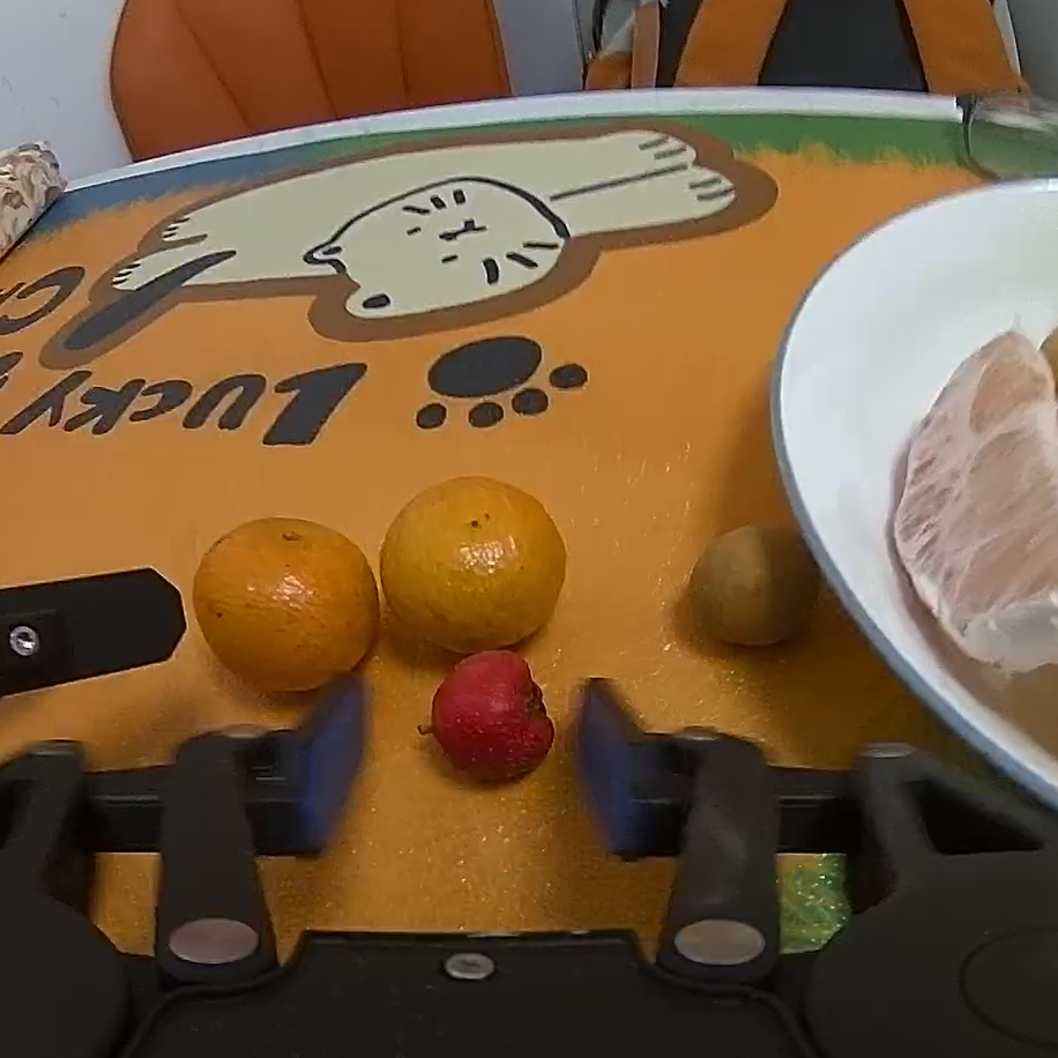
Prompt: On a mirror-reversed display of this view, which side of the small red fruit at pixel (491, 715) would the small brown fruit at pixel (752, 582) show up on, right or left?
Response: Left.

Prompt: Would you need to add to the white plate at pixel (811, 372)'s x-coordinate to reach the centre's x?
Response: No.

Prompt: Tap the small red fruit at pixel (491, 715) on its left side, camera view. Does the small red fruit at pixel (491, 715) end up farther or closer, relative to the small brown fruit at pixel (752, 582)?
Response: Closer.

